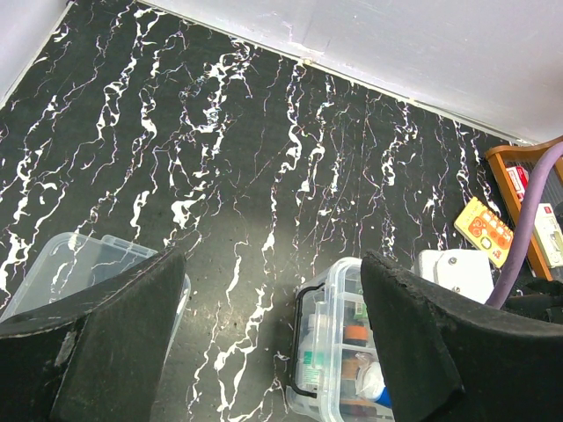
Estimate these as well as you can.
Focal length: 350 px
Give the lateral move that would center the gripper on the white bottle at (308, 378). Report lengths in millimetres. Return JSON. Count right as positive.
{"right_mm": 38}
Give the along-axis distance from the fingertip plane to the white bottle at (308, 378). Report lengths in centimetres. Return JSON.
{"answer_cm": 2.4}
